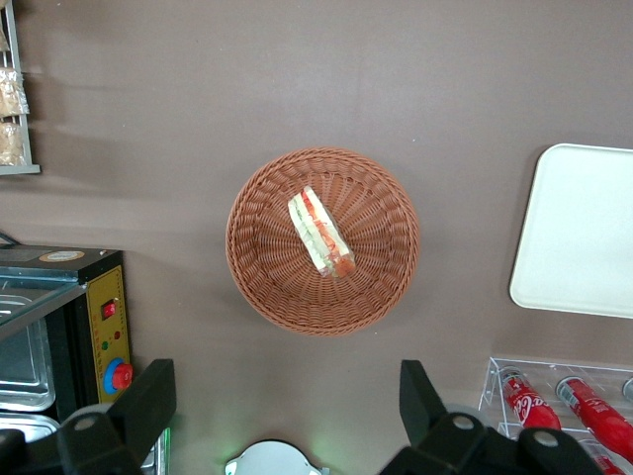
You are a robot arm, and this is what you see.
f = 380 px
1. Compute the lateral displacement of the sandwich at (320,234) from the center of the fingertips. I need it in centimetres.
The left-right offset of the sandwich at (320,234) with respect to the end effector is 1.7 centimetres right.
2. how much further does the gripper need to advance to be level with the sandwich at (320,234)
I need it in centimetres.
Projected onto the approach axis, the distance from the fingertips to the sandwich at (320,234) comes to 37.3 centimetres.
